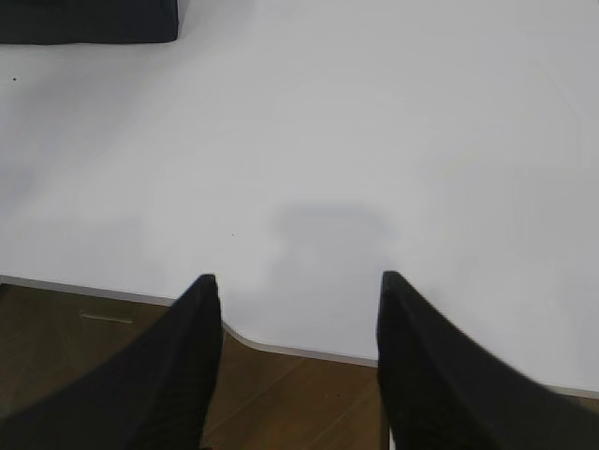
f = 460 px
The distance between the lens and the spot at (134, 418) is 6.2 centimetres.
The distance between the lens and the spot at (460, 120) is 47.6 centimetres.
The distance between the lens and the spot at (230, 83) is 49.1 centimetres.
The distance between the lens and the spot at (359, 308) is 35.6 centimetres.
